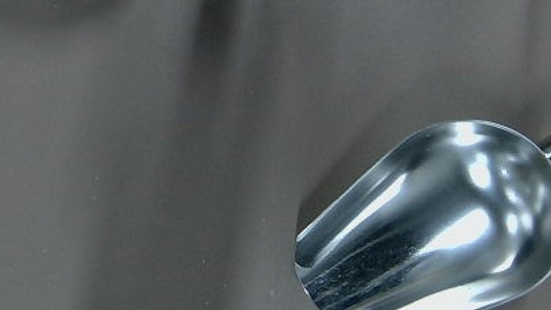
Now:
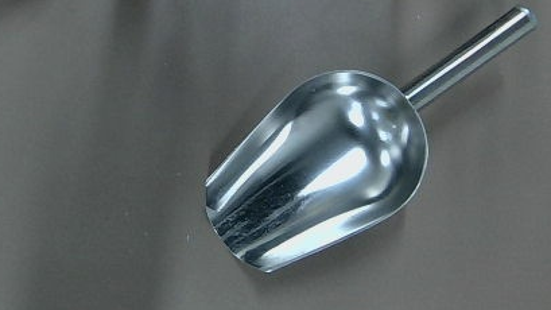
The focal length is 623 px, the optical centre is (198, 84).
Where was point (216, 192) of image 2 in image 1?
[312, 248]
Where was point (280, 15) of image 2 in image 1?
[388, 39]
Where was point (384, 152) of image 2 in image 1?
[512, 217]
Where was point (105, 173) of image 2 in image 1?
[181, 214]
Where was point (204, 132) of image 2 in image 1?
[293, 174]
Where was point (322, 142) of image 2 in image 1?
[438, 198]
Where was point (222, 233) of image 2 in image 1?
[315, 294]
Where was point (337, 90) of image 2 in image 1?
[459, 140]
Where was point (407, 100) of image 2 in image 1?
[547, 159]
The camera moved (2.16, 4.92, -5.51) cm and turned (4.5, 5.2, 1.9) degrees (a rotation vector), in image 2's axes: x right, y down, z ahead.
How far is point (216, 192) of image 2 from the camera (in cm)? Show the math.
In image 1: (312, 248)
Lens distortion: small
With the camera's turn undone = (312, 248) rotated by (-4.5, -5.2, -1.9) degrees = (263, 296)
Disparity in y = 296 − 192 = 104 px
Pixels from centre = 296 − 84 = 212 px
Depth = (focal length × move down − pixels from centre × move ahead) ÷ disparity = (623 × 4.92 − 212 × (-5.51)) ÷ 104 = (3065.16 − (-1168.12)) ÷ 104 = 4233.28 ÷ 104 = 40.7 cm
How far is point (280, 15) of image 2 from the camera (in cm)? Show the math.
In image 1: (388, 39)
Lens distortion: small
With the camera's turn undone = (388, 39) rotated by (-4.5, -5.2, -1.9) degrees = (326, 83)
Disparity in y = 83 − 15 = 68 px
Pixels from centre = 83 − 84 = -1 px
Depth = (focal length × move down − pixels from centre × move ahead) ÷ disparity = (623 × 4.92 − (-1) × (-5.51)) ÷ 68 = (3065.16 − 5.51) ÷ 68 = 3059.65 ÷ 68 = 45.0 cm
